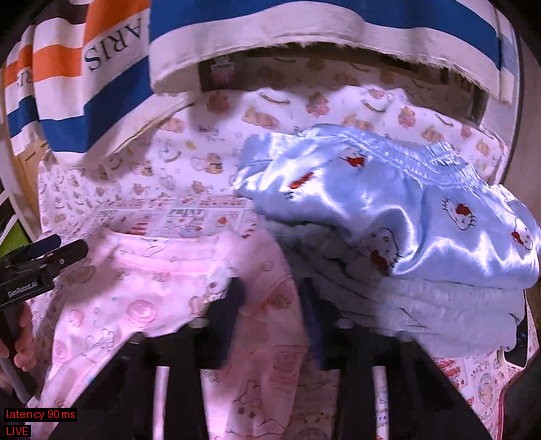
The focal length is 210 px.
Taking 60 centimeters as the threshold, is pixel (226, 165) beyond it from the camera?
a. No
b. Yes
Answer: a.
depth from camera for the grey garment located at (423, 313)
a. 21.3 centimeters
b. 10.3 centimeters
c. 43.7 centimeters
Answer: b.
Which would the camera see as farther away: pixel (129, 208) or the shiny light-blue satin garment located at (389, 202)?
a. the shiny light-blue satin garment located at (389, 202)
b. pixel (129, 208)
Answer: b.
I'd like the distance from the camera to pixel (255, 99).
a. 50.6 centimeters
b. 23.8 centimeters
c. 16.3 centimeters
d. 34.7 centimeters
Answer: b.
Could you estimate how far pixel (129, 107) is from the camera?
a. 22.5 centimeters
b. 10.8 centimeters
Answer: a.
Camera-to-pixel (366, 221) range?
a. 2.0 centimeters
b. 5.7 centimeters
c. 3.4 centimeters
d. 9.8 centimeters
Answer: d.
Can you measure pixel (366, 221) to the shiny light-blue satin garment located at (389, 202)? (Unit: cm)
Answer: 1.6 centimeters.
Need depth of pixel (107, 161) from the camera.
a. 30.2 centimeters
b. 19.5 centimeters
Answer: a.
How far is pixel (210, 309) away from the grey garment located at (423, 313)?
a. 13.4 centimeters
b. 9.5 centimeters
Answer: a.
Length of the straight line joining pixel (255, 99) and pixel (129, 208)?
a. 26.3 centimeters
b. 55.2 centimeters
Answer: a.
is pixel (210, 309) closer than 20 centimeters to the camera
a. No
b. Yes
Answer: b.
